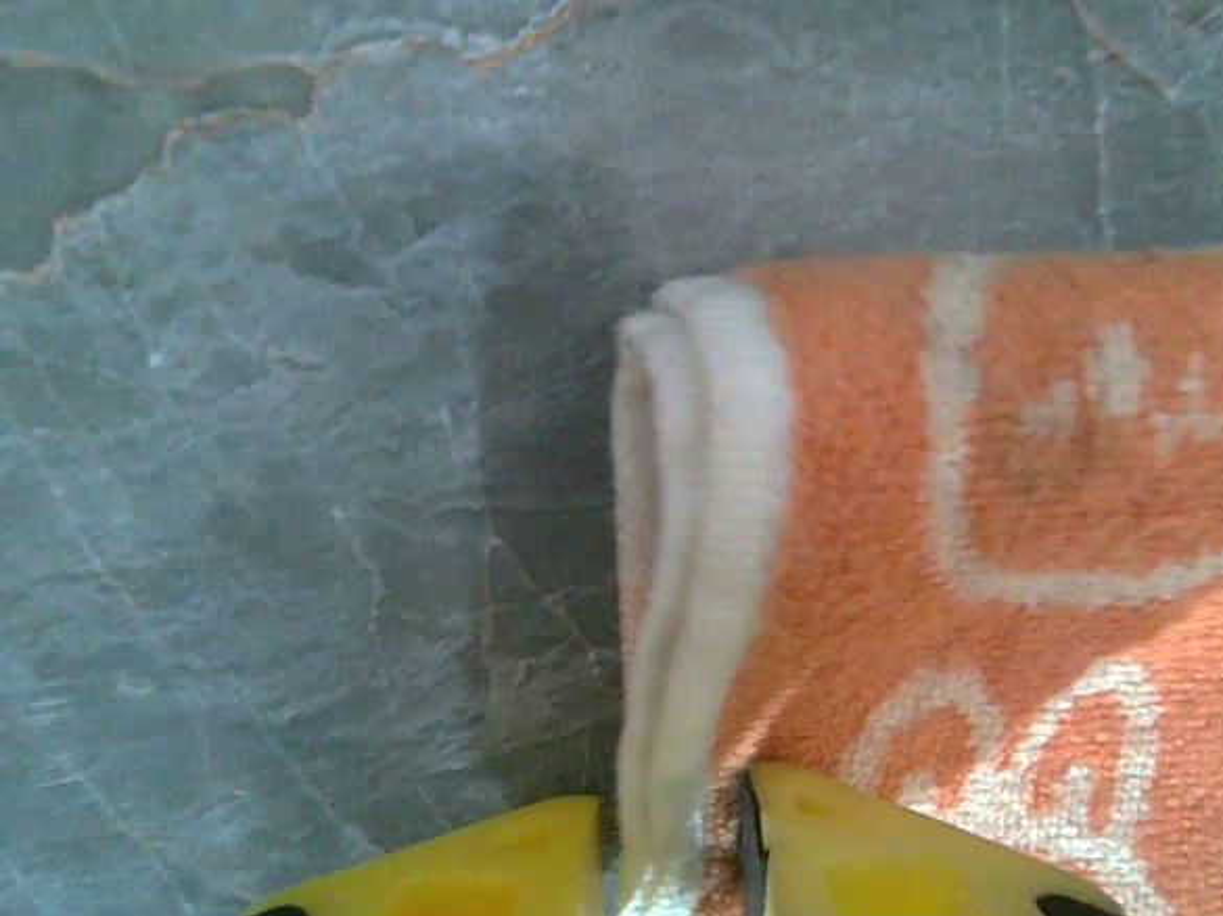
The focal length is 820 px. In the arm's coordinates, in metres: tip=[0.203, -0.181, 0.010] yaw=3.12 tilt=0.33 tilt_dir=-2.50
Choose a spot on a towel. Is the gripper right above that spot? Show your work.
Towel: pixel (977, 523)
Going straight down, the gripper lands at: (669, 808)
Gap right in the picture ≈ 0.027 m
Gap up in the picture ≈ 0.035 m
Picture right, in the arm's axes = (cos(yaw), sin(yaw)) = (cos(3.12), sin(3.12)) = (-1.000, 0.022)
Picture up, in the arm's axes = (-sin(yaw), cos(yaw)) = (-0.022, -1.000)
Move = gap right × picture right + gap up × picture up = 0.027 × (-1.000, 0.022) + 0.035 × (-0.022, -1.000) = (-0.028, -0.034) m
Target = tip + move = (0.203, -0.181) + (-0.028, -0.034) = (0.175, -0.215) m
Distance to move = √((-0.028)² + (-0.034)²) = 0.044 m
Lined up (within 0.02 m)? 0.044 ≥ 0.02, so no
